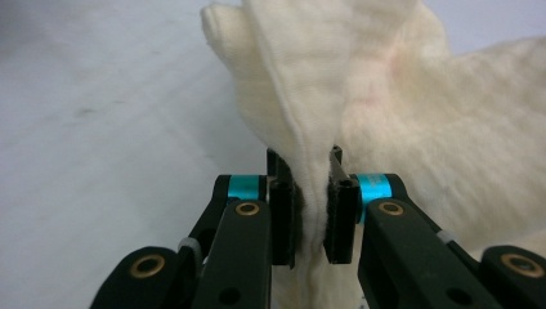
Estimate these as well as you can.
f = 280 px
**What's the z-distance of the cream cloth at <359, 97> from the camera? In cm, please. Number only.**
13.1

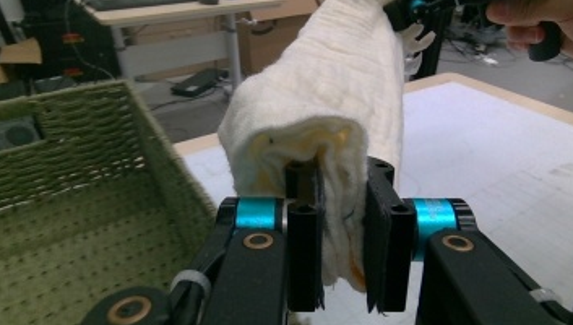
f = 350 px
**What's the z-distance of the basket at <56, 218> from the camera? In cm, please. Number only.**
37.6

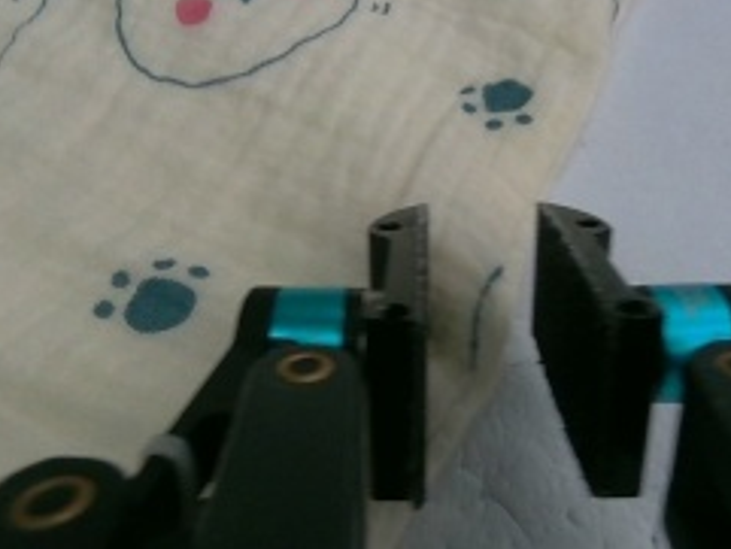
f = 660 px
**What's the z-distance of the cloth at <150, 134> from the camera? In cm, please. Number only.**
11.7

